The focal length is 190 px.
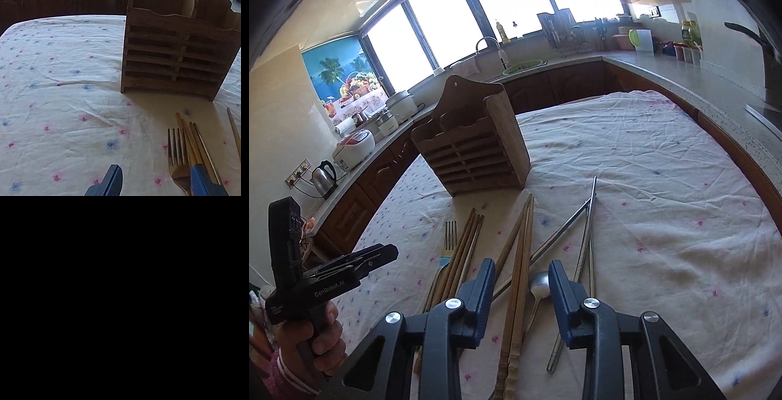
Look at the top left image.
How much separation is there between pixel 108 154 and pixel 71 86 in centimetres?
12.0

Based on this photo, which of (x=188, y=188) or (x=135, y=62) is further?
(x=135, y=62)

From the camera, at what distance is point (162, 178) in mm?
169

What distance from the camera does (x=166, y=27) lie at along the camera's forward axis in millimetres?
198

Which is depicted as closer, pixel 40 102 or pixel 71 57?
pixel 40 102

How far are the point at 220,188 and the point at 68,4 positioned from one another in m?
1.32

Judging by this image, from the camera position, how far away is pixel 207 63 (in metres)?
0.23

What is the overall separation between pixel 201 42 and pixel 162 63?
0.06m

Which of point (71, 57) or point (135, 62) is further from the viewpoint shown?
point (71, 57)

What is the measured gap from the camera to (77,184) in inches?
6.29

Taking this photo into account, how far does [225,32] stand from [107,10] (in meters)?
1.15

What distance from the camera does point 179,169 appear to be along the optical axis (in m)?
0.18

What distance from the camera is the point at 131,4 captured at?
0.604ft

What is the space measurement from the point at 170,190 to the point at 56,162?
0.12 m

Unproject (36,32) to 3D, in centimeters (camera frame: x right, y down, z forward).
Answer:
(-20.8, -16.0, 40.8)

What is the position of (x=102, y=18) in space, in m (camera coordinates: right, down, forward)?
(-0.053, -0.206, 0.465)

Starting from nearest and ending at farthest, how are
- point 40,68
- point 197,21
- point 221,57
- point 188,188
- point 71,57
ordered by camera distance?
point 188,188 < point 197,21 < point 221,57 < point 40,68 < point 71,57

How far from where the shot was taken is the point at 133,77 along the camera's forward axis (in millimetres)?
246

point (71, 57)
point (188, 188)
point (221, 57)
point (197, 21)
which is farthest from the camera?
point (71, 57)

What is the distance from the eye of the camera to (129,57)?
8.93 inches

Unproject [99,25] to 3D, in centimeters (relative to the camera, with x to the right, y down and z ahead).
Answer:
(-5.6, -17.5, 43.7)

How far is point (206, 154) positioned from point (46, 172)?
0.17 m

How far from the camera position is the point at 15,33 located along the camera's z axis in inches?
16.11
